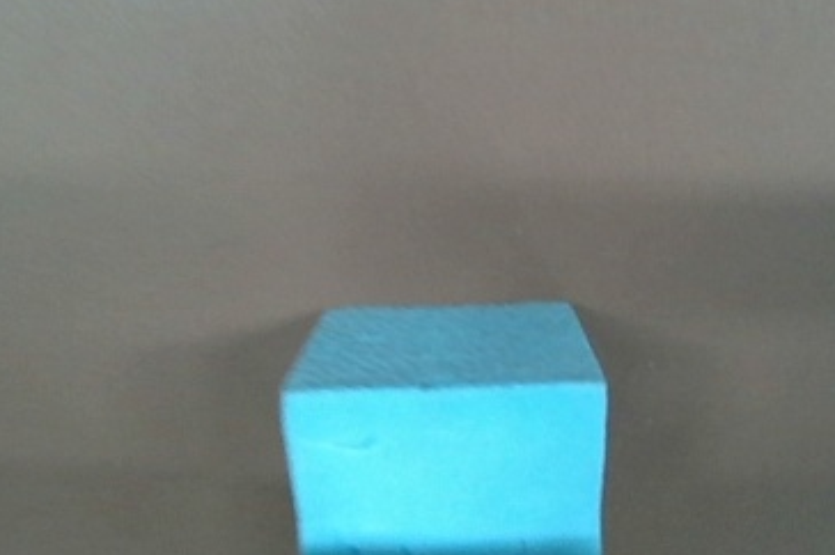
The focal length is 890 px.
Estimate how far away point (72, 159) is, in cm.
20.4
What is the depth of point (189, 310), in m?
0.21
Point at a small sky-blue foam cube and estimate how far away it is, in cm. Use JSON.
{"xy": [446, 427], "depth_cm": 16.0}
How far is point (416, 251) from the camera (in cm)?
21.0
